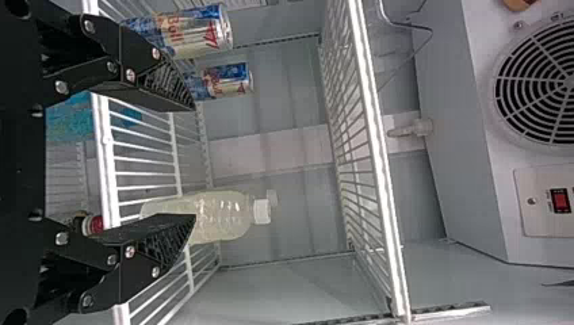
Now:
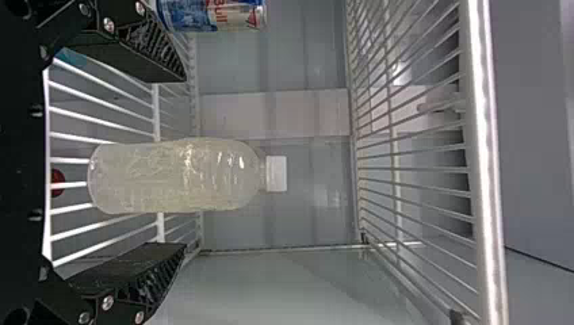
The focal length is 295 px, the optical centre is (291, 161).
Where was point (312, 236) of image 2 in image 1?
[310, 248]
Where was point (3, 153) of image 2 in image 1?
on the gripper
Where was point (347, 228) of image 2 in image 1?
[338, 239]
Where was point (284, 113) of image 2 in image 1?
[277, 149]
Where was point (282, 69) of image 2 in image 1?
[273, 112]
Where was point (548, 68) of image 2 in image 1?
[471, 105]
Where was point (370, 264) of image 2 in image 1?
[351, 268]
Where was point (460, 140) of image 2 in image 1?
[427, 156]
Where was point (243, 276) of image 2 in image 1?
[251, 285]
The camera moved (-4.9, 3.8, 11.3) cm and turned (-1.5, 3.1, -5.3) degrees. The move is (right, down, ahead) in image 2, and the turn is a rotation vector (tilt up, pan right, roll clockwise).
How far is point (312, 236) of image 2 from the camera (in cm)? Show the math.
In image 1: (310, 248)
Lens distortion: small
With the camera's turn undone = (310, 248) rotated by (1.5, -3.1, 5.3) degrees = (286, 240)
Disparity in x = 286 - 312 = -26 px
Pixels from centre = 286 - 291 = -5 px
Depth = (focal length · move right - pixels from centre · move ahead) / disparity = (295 · (-4.9) - (-5) · 11.3) / (-26) = (-1445.5 - (-56.5)) / (-26) = -1389 / (-26) = 53.4 cm
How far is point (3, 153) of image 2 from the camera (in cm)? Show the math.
In image 1: it moves with the camera, so can't triangulate
Depth ≈ 7.8 cm
